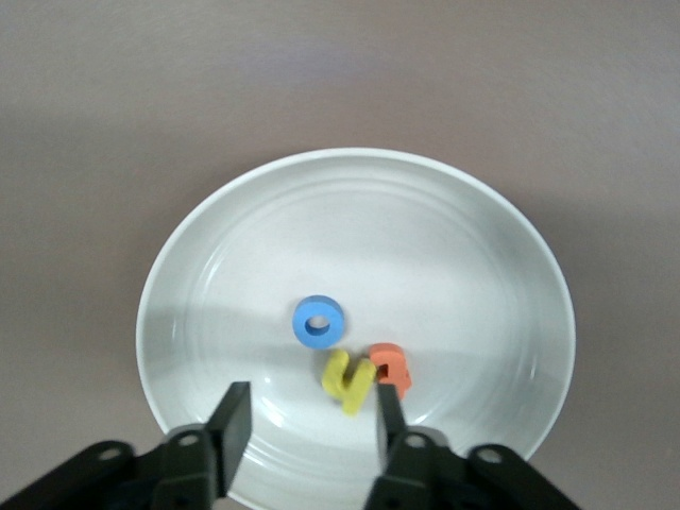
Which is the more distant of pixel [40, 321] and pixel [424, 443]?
Pixel [40, 321].
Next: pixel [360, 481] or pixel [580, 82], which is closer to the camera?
Pixel [580, 82].
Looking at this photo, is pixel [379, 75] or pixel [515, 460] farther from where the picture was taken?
Pixel [379, 75].
